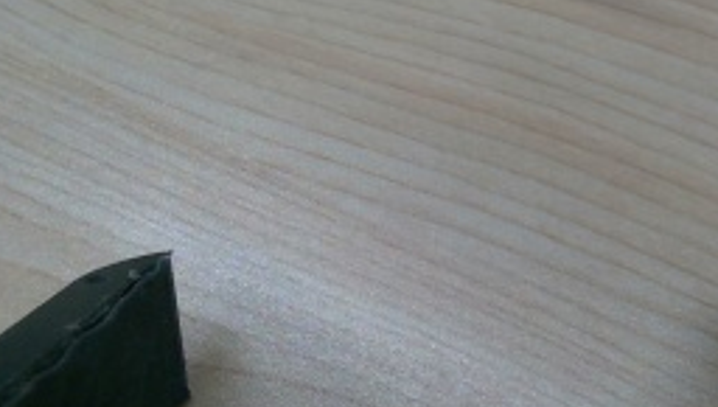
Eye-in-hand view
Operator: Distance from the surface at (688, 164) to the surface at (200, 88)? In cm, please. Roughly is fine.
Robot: 9 centimeters
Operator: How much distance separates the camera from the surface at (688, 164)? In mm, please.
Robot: 108 millimeters
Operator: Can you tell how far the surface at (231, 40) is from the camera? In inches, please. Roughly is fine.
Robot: 5 inches
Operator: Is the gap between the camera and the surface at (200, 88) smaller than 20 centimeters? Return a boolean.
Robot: True
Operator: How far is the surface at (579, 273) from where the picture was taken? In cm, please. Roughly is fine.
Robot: 10 centimeters
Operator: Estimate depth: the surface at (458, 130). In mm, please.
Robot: 116 millimeters
